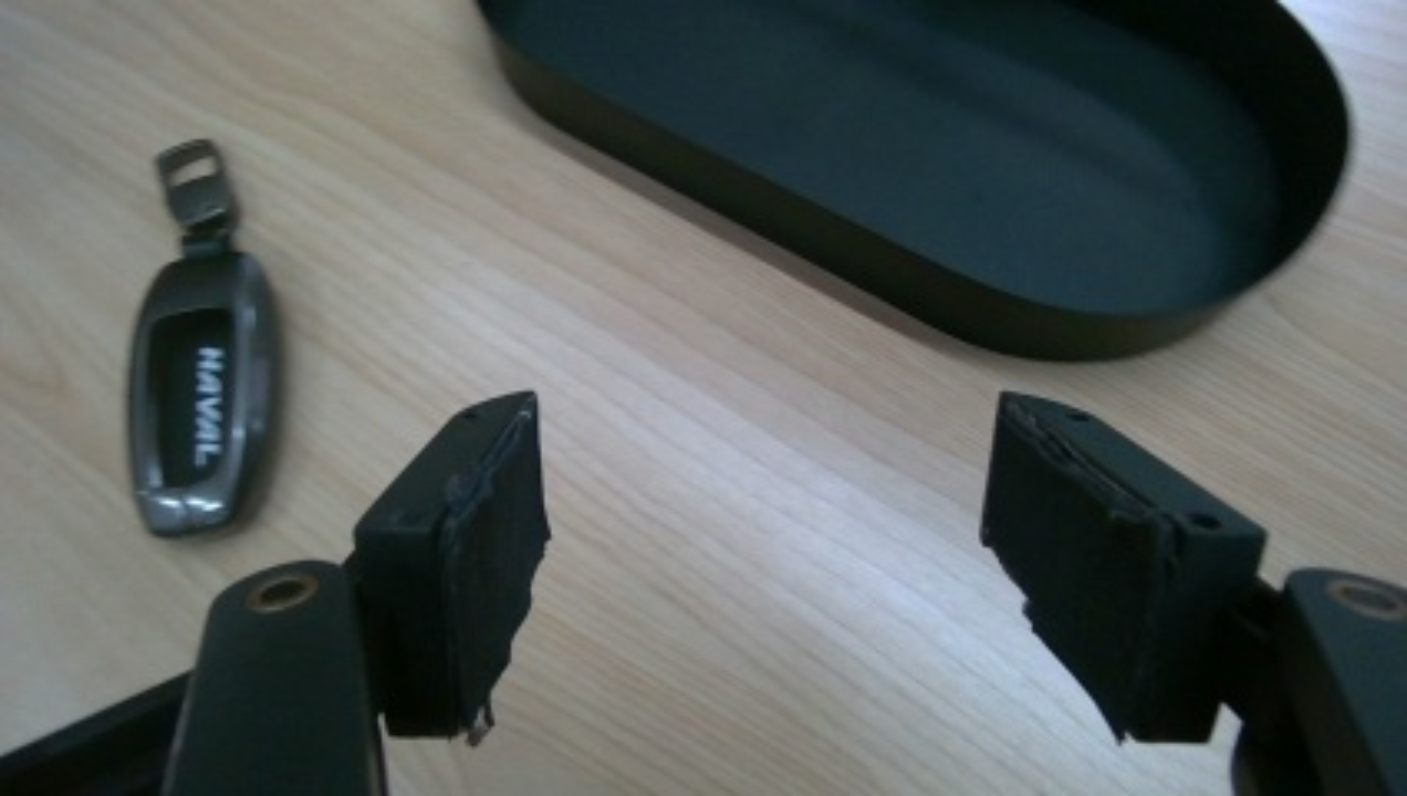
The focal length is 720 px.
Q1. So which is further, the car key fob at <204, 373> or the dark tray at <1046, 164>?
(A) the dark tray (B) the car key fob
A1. A

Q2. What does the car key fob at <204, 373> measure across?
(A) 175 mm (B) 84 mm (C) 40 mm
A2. C

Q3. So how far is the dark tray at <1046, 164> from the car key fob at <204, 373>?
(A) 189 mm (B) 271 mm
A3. B

